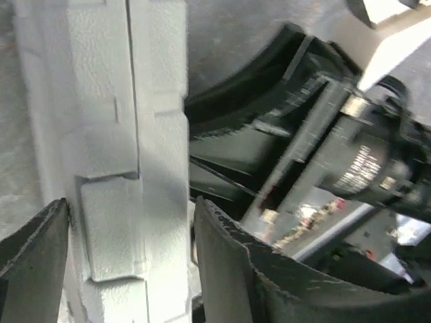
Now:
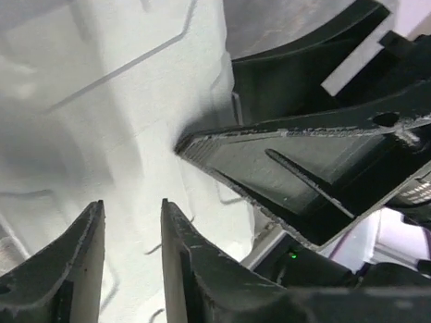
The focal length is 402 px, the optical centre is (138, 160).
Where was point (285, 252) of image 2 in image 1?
[330, 252]
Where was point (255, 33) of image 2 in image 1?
[260, 22]
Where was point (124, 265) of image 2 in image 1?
hidden
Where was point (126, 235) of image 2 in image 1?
hidden
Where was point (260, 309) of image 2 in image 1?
on the gripper
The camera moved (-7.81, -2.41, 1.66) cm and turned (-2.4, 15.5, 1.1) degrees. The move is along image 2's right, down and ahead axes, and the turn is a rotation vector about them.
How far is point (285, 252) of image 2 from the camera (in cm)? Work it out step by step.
Match in image 1: (330, 252)
Lens distortion: small
Corrected for the turn = (330, 252) rotated by (2.4, -15.5, -1.1) degrees = (209, 225)
Shift in x = 209 - 285 = -76 px
Pixels from centre = 209 - 138 = 71 px
Depth = (focal length * move right - pixels from centre * move ahead) / shift = (402 * (-7.81) - 71 * 1.66) / (-76) = (-3139.62 - 117.86) / (-76) = -3257.48 / (-76) = 42.9 cm
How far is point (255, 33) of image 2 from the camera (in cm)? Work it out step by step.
Match in image 1: (260, 22)
Lens distortion: small
Corrected for the turn = (260, 22) rotated by (2.4, -15.5, -1.1) degrees = (146, 8)
Shift in x = 146 - 255 = -109 px
Pixels from centre = 146 - 138 = 8 px
Depth = (focal length * move right - pixels from centre * move ahead) / shift = (402 * (-7.81) - 8 * 1.66) / (-109) = (-3139.62 - 13.28) / (-109) = -3152.9 / (-109) = 28.9 cm
